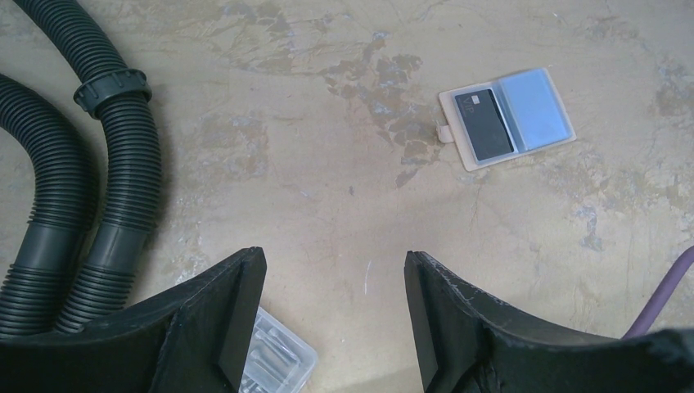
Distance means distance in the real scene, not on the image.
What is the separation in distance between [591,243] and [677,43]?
0.343 metres

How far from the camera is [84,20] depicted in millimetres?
354

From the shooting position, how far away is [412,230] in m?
0.402

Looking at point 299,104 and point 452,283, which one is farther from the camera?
point 299,104

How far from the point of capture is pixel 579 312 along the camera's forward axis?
0.408 metres

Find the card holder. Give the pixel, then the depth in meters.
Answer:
(533, 111), 0.434 meters

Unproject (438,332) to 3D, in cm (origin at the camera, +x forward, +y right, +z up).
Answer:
(9.8, 2.4, -3.7)

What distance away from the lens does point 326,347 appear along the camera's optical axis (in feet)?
1.201

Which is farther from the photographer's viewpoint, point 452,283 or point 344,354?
point 344,354

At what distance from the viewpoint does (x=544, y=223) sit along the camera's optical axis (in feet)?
1.396

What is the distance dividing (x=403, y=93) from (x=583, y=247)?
29.0 centimetres

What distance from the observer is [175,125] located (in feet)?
1.286

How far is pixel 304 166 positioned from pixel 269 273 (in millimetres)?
123

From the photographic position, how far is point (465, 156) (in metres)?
0.427

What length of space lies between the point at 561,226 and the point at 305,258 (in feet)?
1.021

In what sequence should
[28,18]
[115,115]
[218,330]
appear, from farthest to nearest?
[28,18]
[115,115]
[218,330]

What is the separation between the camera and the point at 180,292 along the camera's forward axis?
9.4 centimetres

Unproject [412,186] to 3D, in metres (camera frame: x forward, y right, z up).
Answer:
(0.413, 0.070, 0.016)
